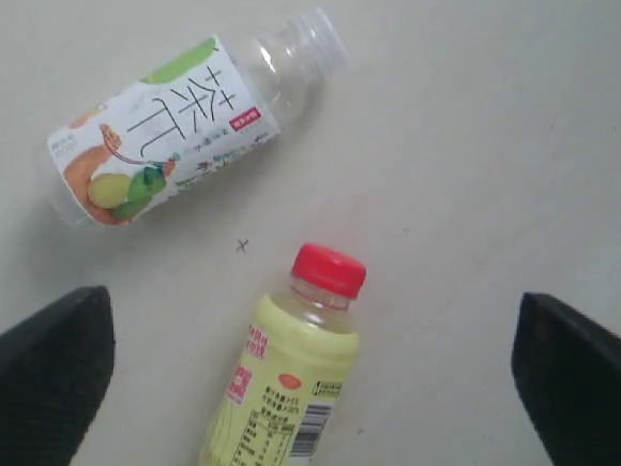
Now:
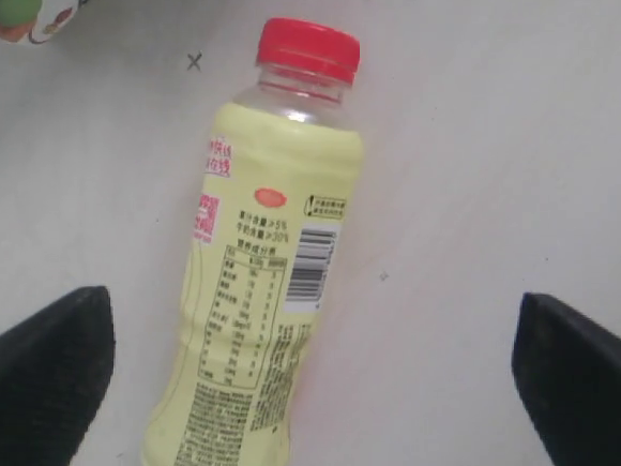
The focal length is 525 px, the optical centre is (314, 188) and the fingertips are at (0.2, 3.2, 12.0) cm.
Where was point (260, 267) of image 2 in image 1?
[275, 430]
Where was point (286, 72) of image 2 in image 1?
[311, 287]
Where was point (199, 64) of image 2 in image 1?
[245, 248]
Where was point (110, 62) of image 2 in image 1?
[177, 239]
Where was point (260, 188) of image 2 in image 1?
[284, 373]
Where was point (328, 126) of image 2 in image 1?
[336, 332]
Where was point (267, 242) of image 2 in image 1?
[283, 413]
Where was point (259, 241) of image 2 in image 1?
[277, 412]
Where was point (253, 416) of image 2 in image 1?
out of view
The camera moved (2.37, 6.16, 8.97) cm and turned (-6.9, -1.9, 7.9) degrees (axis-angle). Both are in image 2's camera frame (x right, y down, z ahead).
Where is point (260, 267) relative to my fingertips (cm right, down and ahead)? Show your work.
Match in image 1: (275, 430)
Lens distortion: small
With the camera's turn undone = (275, 430) rotated by (6.9, 1.9, -7.9) degrees = (322, 359)
Disparity in y = 359 - 267 = 92 px
Pixels from centre = 359 - 188 = 171 px
Depth = (focal length · move down - pixels from centre · move ahead) / disparity = (525 · 6.16 - 171 · 8.97) / 92 = (3234 - 1533.87) / 92 = 1700.13 / 92 = 18.5 cm
Right of the camera = (x - centre x) · depth / focal length = (260 - 314) · 18.5 / 525 = -1.9 cm
Down from the camera = (y - centre y) · depth / focal length = (267 - 188) · 18.5 / 525 = 2.8 cm
From the fingertips = (right, down, depth) - fingertips = (-1.9, 2.8, 18.5) - (0.2, 3.2, 12.0) = (-2.1, -0.4, 6.5) cm
Is that point where the fingertips would close? no
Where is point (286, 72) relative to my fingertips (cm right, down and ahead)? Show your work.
Match in image 1: (311, 287)
Lens distortion: small
With the camera's turn undone = (311, 287) rotated by (6.9, 1.9, -7.9) degrees = (337, 221)
Disparity in y = 221 - 72 = 149 px
Pixels from centre = 221 - 188 = 33 px
Depth = (focal length · move down - pixels from centre · move ahead) / disparity = (525 · 6.16 - 33 · 8.97) / 149 = (3234 - 296.01) / 149 = 2937.99 / 149 = 19.7 cm
Right of the camera = (x - centre x) · depth / focal length = (286 - 314) · 19.7 / 525 = -1.1 cm
Down from the camera = (y - centre y) · depth / focal length = (72 - 188) · 19.7 / 525 = -4.4 cm
From the fingertips = (right, down, depth) - fingertips = (-1.1, -4.4, 19.7) - (0.2, 3.2, 12.0) = (-1.3, -7.6, 7.7) cm
Is that point where the fingertips would close? no
